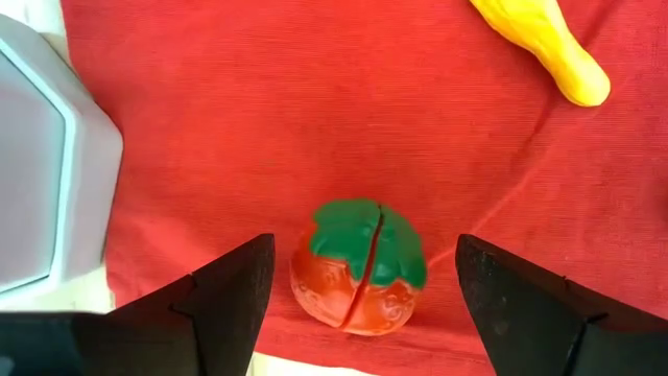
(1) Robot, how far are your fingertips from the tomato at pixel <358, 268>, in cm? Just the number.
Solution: 2.2
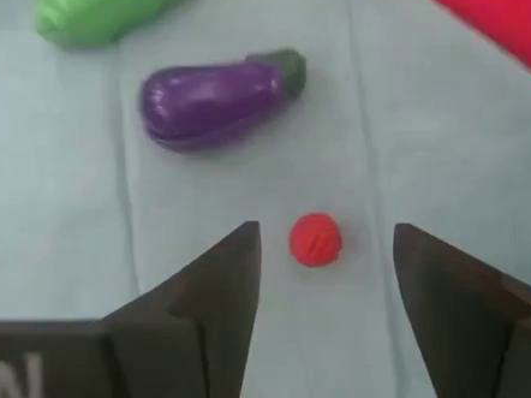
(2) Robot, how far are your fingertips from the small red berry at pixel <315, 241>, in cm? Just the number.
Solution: 5.1
